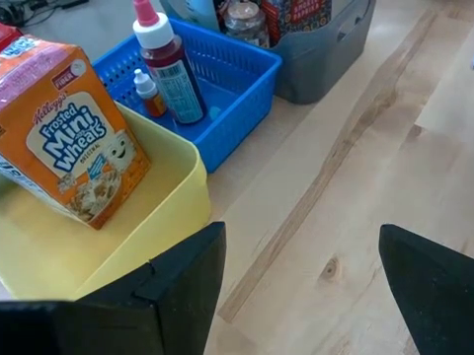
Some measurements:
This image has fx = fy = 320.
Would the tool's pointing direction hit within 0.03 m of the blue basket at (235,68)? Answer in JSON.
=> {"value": false}
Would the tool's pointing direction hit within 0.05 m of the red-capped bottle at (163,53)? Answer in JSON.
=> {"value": false}
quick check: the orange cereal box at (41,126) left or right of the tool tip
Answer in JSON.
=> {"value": "left"}
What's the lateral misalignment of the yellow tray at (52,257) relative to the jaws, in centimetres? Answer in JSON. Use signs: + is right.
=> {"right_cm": -18.3}
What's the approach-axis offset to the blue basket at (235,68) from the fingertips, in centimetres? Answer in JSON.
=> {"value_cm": 22.0}
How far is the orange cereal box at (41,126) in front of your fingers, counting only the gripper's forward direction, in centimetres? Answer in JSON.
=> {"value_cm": 8.6}
